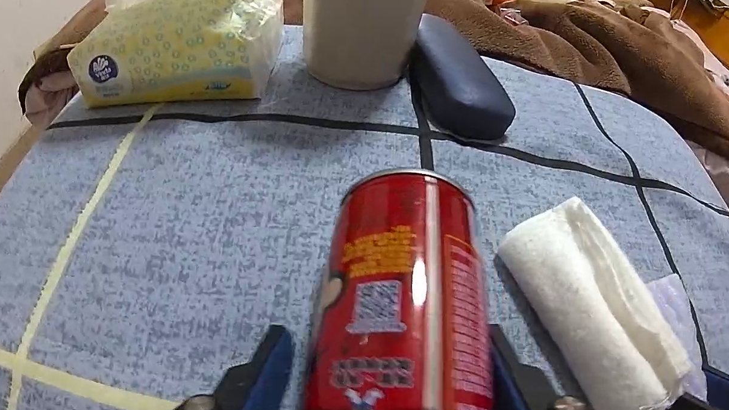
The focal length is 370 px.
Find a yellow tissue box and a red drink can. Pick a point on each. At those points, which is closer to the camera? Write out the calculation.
Yellow tissue box: at (178, 63), depth ≈ 17.2 cm
Red drink can: at (406, 322), depth ≈ 8.9 cm
Comparison: 8.9 < 17.2
Answer: red drink can
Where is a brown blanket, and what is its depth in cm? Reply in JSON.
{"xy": [629, 51], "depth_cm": 47.7}
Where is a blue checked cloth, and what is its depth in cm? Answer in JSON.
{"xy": [147, 256], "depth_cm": 13.1}
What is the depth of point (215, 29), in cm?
16.6
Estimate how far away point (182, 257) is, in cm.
13.5
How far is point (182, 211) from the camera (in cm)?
14.8
